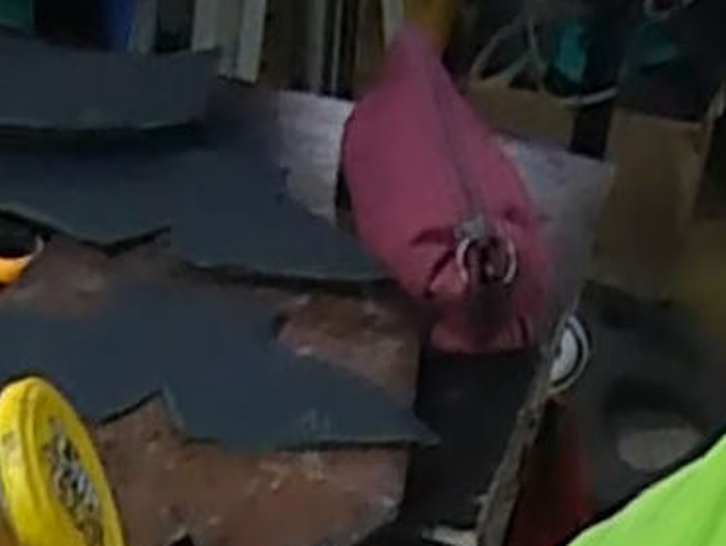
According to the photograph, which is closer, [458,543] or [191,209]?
[458,543]

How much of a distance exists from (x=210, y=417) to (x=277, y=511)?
54mm

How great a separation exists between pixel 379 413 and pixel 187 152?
0.195 meters

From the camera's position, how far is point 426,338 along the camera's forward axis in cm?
62.1

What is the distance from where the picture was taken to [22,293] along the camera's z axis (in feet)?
2.052

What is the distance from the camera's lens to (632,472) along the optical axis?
1.667 m

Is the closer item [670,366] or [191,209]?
[191,209]

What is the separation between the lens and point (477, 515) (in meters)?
0.572

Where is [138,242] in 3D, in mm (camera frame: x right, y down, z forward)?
(-95, -13, 649)

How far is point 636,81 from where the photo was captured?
1.736 m

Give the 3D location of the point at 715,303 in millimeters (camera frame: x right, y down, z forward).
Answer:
(424, 37, 1819)

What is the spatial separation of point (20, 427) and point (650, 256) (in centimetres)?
145.3

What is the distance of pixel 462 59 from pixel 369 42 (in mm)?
170

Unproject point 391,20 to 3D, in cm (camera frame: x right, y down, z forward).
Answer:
(3.6, -32.0, 192.5)

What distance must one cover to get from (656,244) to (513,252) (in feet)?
4.016

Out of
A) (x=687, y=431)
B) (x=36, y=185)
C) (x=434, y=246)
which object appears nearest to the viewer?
(x=434, y=246)

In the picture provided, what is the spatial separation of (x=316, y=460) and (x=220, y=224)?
154 millimetres

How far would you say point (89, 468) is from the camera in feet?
1.487

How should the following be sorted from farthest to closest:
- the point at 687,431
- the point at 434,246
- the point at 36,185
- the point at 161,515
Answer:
the point at 687,431
the point at 36,185
the point at 434,246
the point at 161,515

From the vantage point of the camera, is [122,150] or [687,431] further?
[687,431]

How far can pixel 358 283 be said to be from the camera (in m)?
0.635

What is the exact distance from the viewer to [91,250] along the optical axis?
2.144ft

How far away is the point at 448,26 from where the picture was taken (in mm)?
2086
